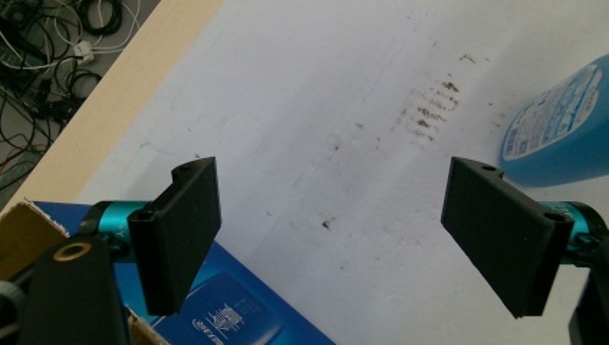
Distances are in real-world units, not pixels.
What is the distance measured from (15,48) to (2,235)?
1.61 meters

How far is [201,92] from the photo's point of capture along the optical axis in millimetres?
343

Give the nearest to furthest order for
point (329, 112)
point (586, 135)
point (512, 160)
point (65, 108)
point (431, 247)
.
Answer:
point (586, 135) → point (512, 160) → point (431, 247) → point (329, 112) → point (65, 108)

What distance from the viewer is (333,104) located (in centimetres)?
31.7

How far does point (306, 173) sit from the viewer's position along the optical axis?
0.31 m

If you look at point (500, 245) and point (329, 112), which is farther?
point (329, 112)

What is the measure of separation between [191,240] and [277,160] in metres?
0.23

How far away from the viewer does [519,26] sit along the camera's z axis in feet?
0.98

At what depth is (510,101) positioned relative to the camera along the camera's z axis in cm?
29.1

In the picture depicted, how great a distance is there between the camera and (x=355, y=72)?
31.8 cm

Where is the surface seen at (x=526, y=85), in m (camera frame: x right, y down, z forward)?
(0.208, -0.082, 0.291)

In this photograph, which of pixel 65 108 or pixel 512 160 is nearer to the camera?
pixel 512 160

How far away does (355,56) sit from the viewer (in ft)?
1.05

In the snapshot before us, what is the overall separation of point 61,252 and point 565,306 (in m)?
0.35

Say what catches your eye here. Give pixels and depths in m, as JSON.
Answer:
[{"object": "bottle", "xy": [560, 130], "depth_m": 0.202}, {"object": "blue box", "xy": [237, 316], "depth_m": 0.216}]

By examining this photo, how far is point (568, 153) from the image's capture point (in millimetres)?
199

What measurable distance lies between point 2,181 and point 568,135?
165.4 cm

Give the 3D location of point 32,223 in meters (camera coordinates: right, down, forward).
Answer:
(-0.157, 0.029, 0.179)
